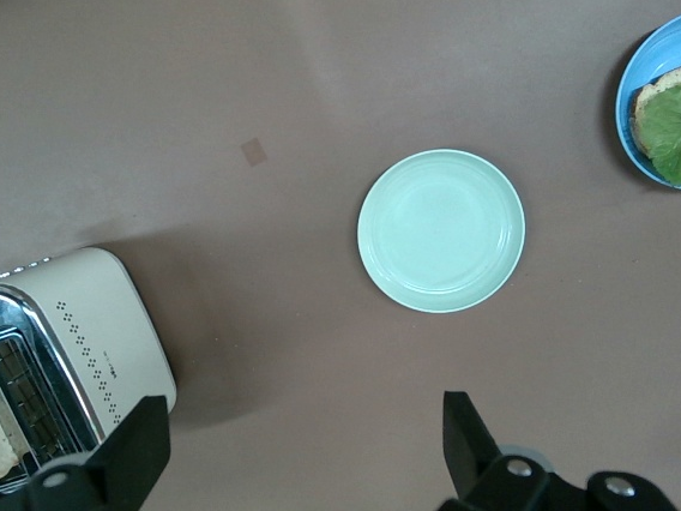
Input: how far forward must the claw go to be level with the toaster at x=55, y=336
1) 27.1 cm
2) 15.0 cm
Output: 1) 27.1 cm
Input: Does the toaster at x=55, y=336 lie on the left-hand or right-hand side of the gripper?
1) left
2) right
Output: 1) left
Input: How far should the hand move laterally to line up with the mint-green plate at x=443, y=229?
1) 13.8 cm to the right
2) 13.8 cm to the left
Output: 1) 13.8 cm to the right
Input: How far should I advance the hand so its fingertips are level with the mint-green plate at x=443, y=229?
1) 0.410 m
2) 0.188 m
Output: 1) 0.410 m
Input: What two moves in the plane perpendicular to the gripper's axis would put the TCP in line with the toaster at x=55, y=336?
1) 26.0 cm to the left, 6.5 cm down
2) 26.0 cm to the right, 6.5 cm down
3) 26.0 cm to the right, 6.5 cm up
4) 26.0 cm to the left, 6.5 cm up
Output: 1) 26.0 cm to the left, 6.5 cm down
